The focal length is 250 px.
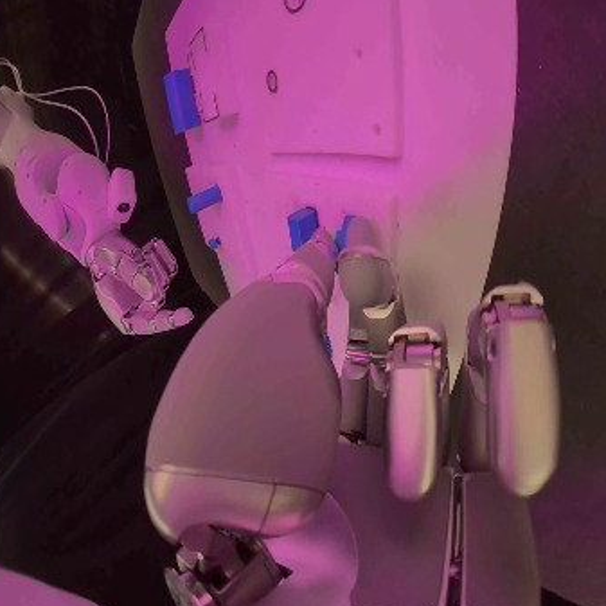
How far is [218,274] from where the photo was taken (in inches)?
18.24

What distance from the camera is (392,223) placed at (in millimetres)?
123

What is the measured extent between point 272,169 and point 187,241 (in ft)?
1.55

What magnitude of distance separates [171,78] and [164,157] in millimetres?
310

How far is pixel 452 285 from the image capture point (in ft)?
0.38

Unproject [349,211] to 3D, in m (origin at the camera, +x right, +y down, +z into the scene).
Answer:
(0.027, -0.044, 0.137)

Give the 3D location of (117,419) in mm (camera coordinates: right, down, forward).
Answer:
(-696, 347, 718)

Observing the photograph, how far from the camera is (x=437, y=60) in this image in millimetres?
71

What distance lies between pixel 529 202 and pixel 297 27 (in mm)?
141

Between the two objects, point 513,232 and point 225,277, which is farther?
point 225,277

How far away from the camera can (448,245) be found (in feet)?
0.35

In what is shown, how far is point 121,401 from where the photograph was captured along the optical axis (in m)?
0.77

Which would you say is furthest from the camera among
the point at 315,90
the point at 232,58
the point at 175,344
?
the point at 175,344

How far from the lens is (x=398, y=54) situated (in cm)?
8.0

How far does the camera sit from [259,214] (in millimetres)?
232

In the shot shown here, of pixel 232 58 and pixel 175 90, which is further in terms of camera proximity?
pixel 175 90

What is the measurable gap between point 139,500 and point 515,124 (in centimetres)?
90.3

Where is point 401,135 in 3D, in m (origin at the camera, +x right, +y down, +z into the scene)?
(0.047, -0.065, 0.099)

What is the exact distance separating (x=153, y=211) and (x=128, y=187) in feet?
2.73

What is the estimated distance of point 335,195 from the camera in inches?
5.51

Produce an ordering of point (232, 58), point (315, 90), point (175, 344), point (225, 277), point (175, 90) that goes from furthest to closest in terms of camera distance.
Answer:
point (175, 344) > point (225, 277) > point (175, 90) > point (232, 58) > point (315, 90)

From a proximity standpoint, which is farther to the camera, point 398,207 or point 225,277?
point 225,277

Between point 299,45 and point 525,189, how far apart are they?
13.2cm
